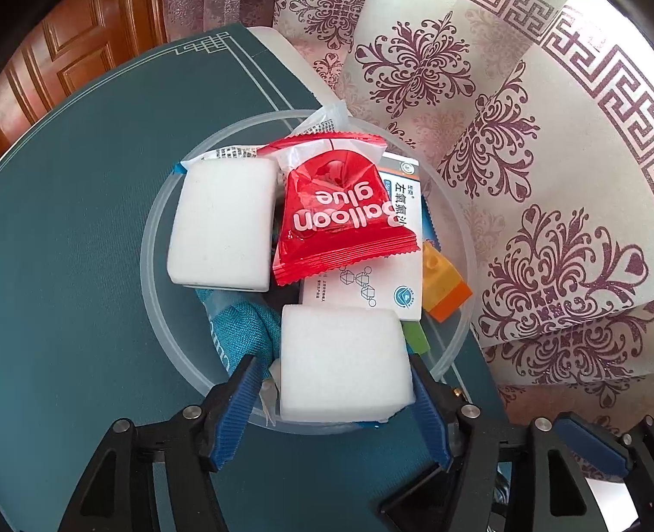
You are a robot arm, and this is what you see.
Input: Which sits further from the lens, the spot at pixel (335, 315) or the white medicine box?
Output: The white medicine box
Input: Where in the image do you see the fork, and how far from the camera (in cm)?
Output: Not found
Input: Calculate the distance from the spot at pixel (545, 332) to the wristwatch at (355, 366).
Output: Not in view
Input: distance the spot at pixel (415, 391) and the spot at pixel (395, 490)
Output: 13 cm
